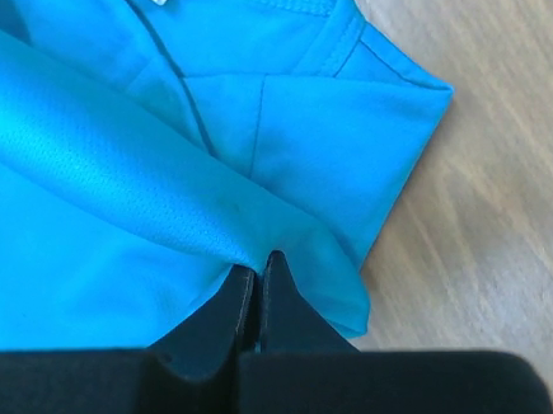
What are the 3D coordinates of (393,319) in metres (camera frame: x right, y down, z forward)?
(0.048, 0.046, 0.206)

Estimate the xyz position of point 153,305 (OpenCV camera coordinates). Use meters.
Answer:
(-0.047, 0.038, 0.194)

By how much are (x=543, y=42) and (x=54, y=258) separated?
0.21 meters

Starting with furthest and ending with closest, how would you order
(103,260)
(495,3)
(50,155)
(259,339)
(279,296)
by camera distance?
(103,260), (495,3), (50,155), (279,296), (259,339)

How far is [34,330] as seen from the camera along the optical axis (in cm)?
21.3

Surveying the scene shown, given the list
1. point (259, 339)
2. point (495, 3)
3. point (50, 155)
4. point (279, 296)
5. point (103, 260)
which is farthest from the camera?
point (103, 260)

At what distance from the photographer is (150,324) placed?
0.19 meters

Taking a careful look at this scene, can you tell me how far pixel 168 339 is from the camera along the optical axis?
8.6 cm

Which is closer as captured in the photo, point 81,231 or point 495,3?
point 495,3

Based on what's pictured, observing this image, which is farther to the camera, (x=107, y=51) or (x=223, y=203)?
(x=107, y=51)

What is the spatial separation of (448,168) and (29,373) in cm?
18.1

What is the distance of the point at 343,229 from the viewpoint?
0.20 m

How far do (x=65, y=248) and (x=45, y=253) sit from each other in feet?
0.03

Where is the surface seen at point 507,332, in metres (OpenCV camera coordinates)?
(0.091, 0.049, 0.195)

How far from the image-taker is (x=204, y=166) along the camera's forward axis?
0.16 metres

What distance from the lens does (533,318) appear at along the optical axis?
7.56 inches

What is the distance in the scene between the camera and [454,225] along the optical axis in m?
0.20

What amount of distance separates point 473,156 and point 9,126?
0.16 meters

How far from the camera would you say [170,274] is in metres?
0.19

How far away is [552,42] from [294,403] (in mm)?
189

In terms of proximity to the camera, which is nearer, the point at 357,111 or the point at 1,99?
the point at 1,99

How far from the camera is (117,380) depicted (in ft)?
0.11

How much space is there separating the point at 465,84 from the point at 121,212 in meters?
0.13
